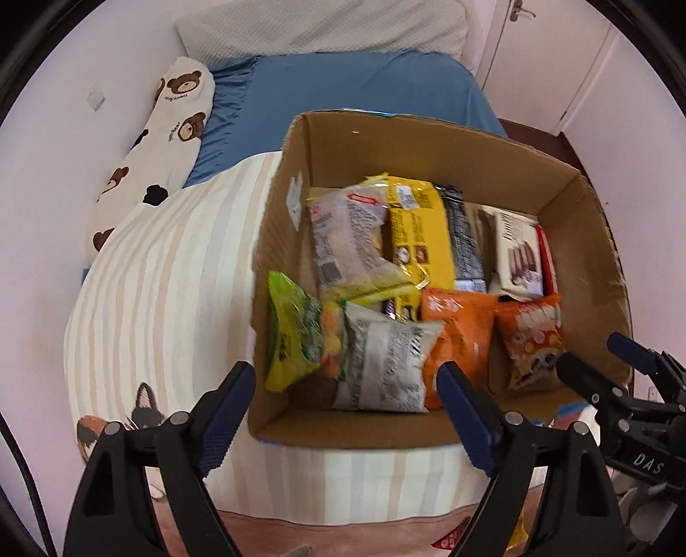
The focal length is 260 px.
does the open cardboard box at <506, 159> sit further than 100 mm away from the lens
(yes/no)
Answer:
Yes.
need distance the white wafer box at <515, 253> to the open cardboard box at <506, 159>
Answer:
Straight line: 103 mm.
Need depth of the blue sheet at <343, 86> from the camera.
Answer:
Maybe 835 mm.
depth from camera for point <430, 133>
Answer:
Maybe 208 mm.
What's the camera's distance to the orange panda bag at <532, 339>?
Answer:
199 mm or so.
